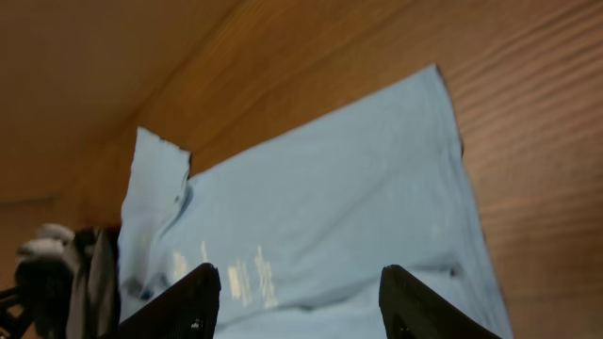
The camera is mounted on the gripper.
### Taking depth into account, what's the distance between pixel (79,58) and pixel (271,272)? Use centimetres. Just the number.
42.2

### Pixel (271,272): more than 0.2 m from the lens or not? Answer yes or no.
yes

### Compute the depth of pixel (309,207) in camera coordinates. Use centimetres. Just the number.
36.1

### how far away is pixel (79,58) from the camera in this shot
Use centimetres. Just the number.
45.2

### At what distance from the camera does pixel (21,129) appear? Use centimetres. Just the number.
57.5

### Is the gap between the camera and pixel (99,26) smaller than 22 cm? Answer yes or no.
no

